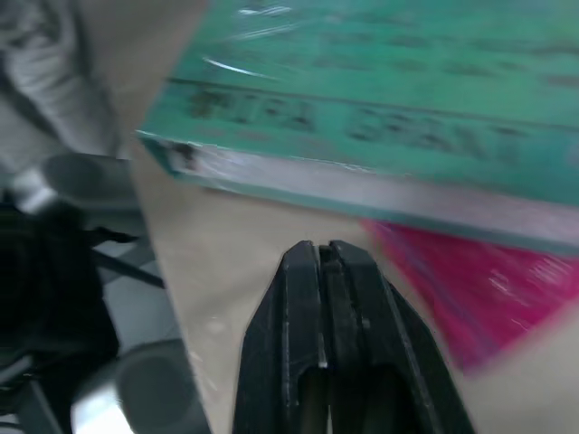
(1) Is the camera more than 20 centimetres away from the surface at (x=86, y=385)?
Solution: Yes
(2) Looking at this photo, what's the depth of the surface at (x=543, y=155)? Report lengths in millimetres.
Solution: Approximately 103 millimetres
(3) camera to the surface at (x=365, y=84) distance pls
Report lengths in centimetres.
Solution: Approximately 13.0 centimetres
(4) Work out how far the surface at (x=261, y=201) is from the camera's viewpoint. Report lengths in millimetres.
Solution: Approximately 161 millimetres
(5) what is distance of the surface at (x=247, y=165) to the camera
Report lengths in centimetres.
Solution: Approximately 14.0 centimetres
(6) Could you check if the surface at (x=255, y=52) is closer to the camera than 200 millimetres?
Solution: Yes
